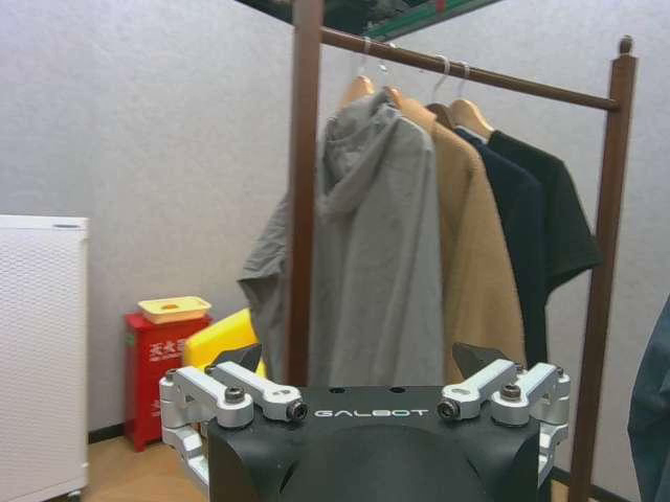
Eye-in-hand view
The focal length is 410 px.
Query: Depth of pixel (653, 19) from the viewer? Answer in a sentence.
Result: Pixel (653, 19) is at a depth of 5.0 ft.
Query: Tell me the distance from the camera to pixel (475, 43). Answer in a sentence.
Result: Pixel (475, 43) appears at a camera distance of 6.8 ft.
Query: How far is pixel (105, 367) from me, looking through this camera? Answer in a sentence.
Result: Looking through the camera, pixel (105, 367) is about 6.2 ft away.
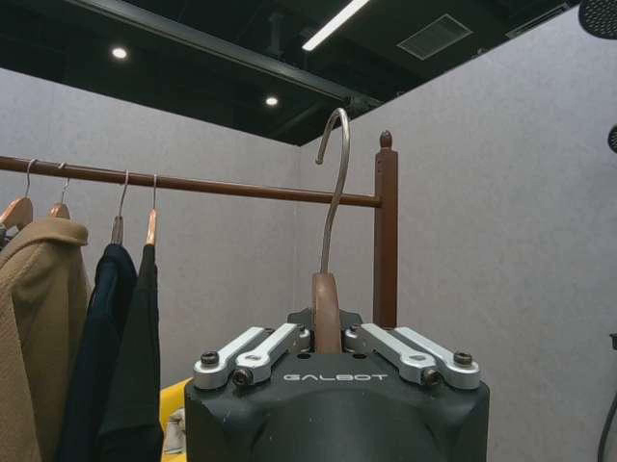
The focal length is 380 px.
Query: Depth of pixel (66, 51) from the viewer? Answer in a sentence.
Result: Pixel (66, 51) is at a depth of 15.7 ft.
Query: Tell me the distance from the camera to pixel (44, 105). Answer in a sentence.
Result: Pixel (44, 105) appears at a camera distance of 6.4 ft.
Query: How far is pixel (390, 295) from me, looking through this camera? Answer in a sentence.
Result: Looking through the camera, pixel (390, 295) is about 2.4 ft away.
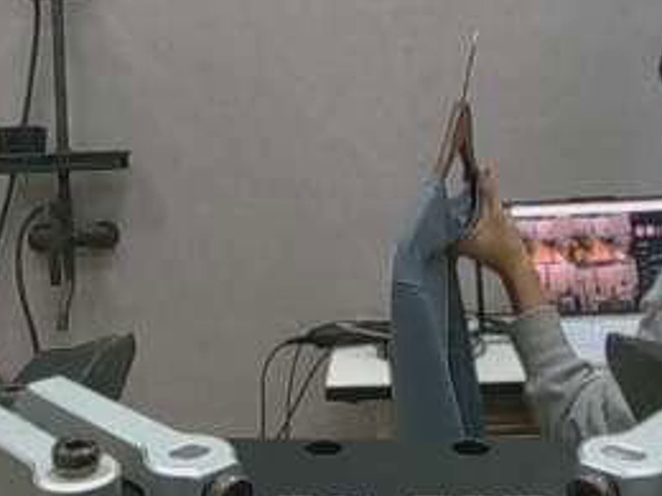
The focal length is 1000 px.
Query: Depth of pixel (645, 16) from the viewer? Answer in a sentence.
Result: Pixel (645, 16) is at a depth of 6.7 ft.
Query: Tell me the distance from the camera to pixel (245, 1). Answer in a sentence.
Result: Pixel (245, 1) appears at a camera distance of 6.8 ft.
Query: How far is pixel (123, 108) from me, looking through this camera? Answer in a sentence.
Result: Looking through the camera, pixel (123, 108) is about 7.0 ft away.
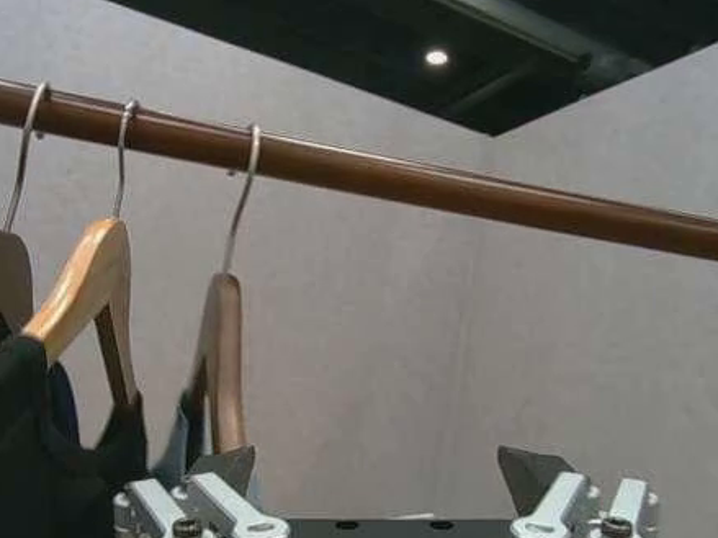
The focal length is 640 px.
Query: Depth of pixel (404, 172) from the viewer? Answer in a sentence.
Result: Pixel (404, 172) is at a depth of 1.1 ft.
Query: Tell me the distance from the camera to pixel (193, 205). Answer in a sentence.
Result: Pixel (193, 205) appears at a camera distance of 4.6 ft.
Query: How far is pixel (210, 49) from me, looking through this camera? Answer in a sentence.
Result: Looking through the camera, pixel (210, 49) is about 4.6 ft away.
